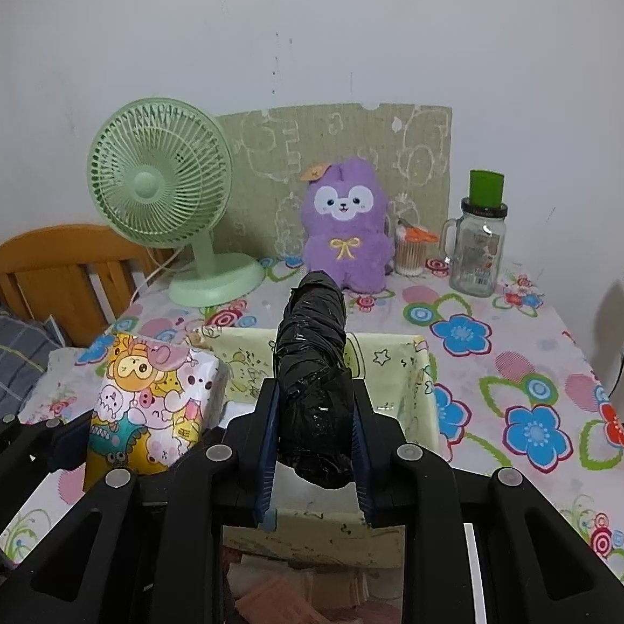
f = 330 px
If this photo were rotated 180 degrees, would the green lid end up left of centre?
Yes.
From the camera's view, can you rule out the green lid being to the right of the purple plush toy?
No.
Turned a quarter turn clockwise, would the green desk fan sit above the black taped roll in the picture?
Yes.
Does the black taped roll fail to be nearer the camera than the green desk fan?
No.
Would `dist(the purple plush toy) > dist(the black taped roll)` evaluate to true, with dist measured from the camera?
Yes.
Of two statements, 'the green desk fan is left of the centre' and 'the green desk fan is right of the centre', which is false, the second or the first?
The second.
